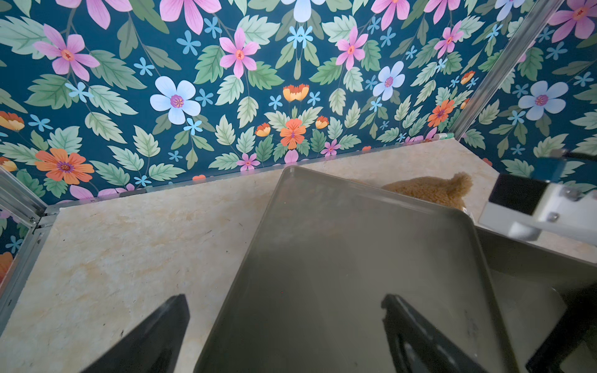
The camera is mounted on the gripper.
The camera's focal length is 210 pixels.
distance from camera to the brown plush toy at (444,192) = 33.9 cm
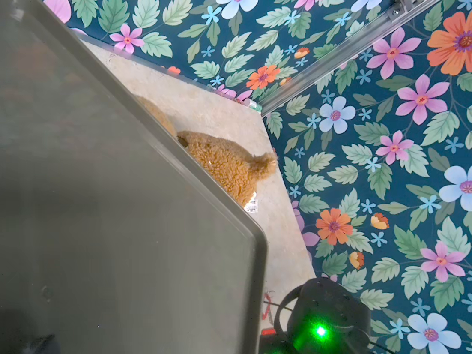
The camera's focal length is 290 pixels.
distance from camera to the teddy bear at (235,168) = 37.4 cm
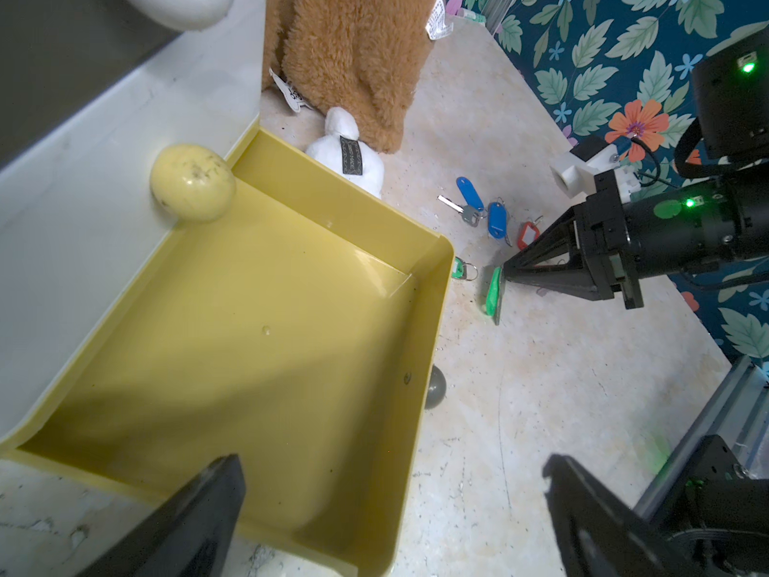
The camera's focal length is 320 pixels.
distance from camera to the small white plush toy at (339,150) = 26.7 cm
